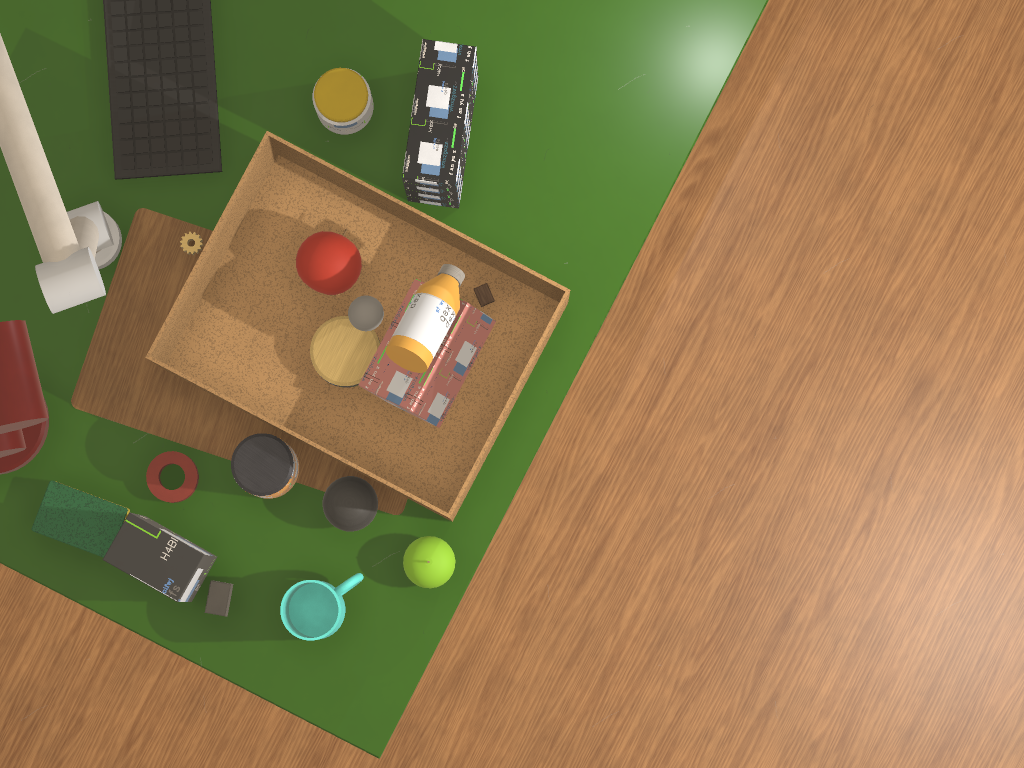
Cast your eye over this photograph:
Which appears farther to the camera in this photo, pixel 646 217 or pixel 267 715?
pixel 267 715

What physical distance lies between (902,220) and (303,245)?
1085 millimetres

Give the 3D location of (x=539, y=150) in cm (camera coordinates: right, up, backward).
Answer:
(3.4, 28.4, -402.8)

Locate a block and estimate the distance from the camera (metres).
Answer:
(484, 295), 3.995 metres

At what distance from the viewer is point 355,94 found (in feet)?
12.90

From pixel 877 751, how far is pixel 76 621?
1.14 m

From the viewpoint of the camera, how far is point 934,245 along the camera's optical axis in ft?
15.36

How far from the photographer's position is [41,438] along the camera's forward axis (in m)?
3.97

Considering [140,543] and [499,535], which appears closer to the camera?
[140,543]

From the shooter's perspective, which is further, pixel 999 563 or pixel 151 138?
pixel 999 563

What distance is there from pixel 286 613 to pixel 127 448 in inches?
11.17

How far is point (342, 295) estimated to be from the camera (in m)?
4.01

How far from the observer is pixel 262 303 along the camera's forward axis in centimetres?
401.1

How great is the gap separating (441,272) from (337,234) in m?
0.15

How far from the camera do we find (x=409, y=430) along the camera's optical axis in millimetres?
4001

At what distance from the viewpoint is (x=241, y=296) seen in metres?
4.01

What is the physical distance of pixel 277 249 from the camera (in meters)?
4.02

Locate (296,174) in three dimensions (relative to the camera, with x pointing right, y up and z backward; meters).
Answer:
(-0.262, 0.255, -4.022)

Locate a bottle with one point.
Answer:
(426, 321)
